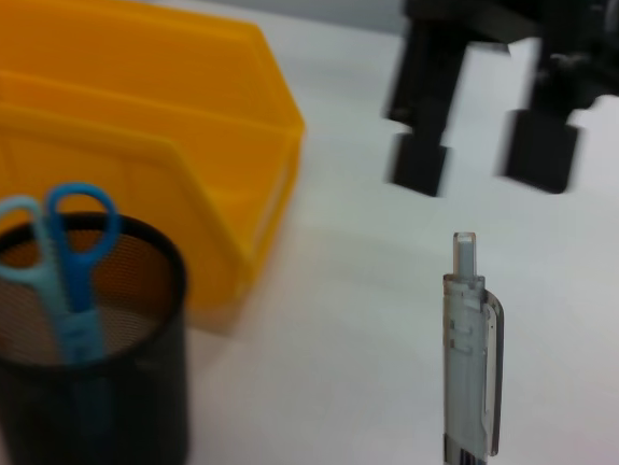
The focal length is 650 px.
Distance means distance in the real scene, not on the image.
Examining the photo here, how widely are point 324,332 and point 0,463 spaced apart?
0.569 feet

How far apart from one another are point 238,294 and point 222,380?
45mm

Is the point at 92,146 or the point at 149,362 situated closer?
the point at 149,362

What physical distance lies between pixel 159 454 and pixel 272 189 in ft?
0.530

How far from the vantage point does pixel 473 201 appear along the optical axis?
1.600 ft

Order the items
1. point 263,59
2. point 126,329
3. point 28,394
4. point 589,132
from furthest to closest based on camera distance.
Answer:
point 589,132 > point 263,59 > point 126,329 > point 28,394

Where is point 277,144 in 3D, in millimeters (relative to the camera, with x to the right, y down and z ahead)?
(-21, -56, 419)

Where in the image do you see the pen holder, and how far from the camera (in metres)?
[73,400], 0.220 metres

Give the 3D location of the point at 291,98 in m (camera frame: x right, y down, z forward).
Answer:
(-0.012, -0.086, 0.417)

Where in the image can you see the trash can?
(127, 130)

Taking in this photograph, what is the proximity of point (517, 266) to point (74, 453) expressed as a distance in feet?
0.991

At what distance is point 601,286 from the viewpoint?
43.0 cm

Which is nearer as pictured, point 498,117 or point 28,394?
point 28,394

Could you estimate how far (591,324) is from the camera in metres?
0.402

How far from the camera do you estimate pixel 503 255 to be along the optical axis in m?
0.443

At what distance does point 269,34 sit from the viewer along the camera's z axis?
2.220 feet

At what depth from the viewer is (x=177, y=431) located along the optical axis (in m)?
0.271

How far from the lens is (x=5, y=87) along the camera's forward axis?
0.435 m

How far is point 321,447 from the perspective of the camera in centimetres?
31.8
